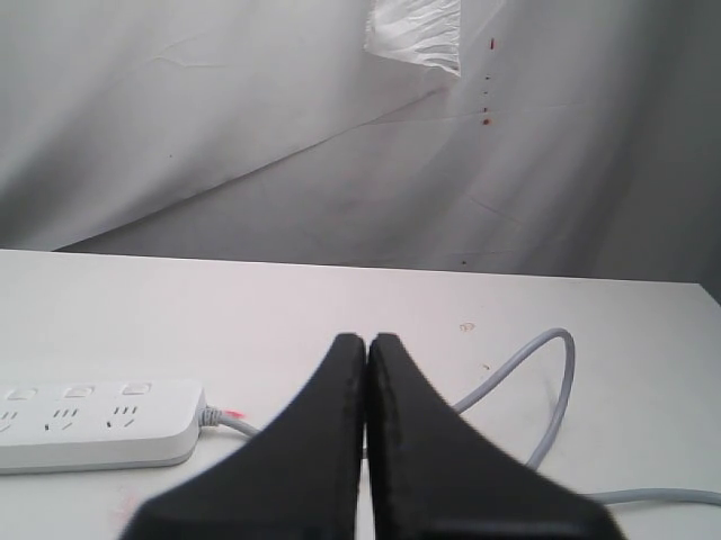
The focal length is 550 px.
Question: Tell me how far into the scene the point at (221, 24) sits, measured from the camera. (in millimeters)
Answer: 844 millimeters

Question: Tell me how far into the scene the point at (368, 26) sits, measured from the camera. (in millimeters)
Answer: 780 millimeters

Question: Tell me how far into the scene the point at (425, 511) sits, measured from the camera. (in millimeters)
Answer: 54 millimeters

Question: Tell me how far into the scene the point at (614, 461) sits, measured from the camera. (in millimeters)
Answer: 403 millimeters

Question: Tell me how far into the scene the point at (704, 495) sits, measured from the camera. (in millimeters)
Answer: 369 millimeters

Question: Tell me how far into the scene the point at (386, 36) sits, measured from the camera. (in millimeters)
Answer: 774 millimeters

